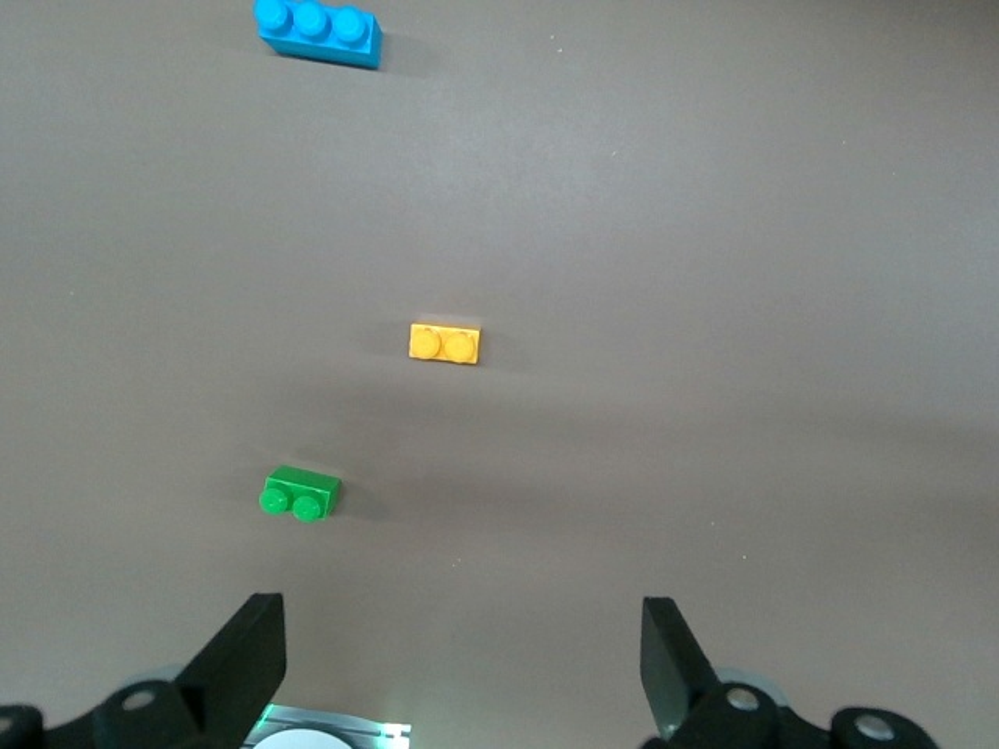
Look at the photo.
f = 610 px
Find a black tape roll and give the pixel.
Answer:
I can't spot any black tape roll.
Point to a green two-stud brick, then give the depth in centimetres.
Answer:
303,493, 57.2 centimetres
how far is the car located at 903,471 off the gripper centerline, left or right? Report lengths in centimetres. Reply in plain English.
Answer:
I can't see the car here.
